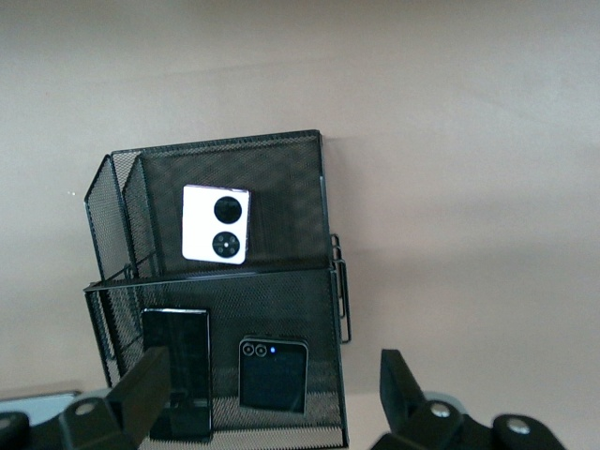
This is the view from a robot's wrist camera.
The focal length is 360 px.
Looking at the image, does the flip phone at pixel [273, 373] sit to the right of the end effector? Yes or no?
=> No.
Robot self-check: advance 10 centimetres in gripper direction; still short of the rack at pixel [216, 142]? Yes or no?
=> Yes.
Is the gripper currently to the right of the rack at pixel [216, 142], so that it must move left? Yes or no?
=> Yes.
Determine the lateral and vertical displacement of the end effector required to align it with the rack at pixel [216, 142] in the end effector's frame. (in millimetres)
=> Left 97 millimetres, up 131 millimetres.
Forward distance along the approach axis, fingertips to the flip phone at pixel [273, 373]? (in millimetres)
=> 204 millimetres.
